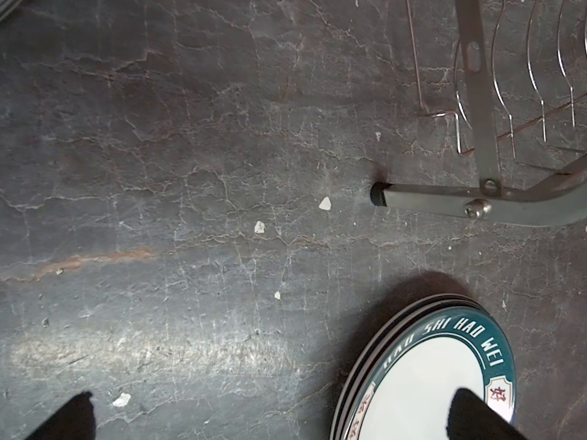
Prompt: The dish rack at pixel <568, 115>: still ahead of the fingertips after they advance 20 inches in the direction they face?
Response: No.

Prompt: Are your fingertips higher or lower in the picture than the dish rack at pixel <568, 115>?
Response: Lower.

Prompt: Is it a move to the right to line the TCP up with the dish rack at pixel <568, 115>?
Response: Yes.

